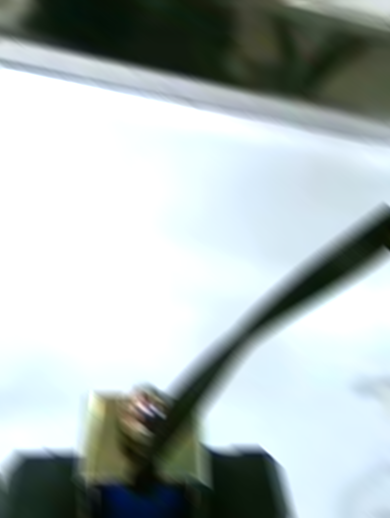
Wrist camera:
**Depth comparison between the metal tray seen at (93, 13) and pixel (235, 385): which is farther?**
pixel (235, 385)

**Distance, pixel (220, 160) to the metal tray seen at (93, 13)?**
4.5 cm

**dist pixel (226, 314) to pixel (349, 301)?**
2.3 cm

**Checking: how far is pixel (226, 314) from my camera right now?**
13.2 cm

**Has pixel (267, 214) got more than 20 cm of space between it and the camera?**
no

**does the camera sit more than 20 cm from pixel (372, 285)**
no

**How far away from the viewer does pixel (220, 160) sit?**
11.6 cm

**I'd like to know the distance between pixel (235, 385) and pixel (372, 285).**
3.2 cm

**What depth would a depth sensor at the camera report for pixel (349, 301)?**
13.5 cm

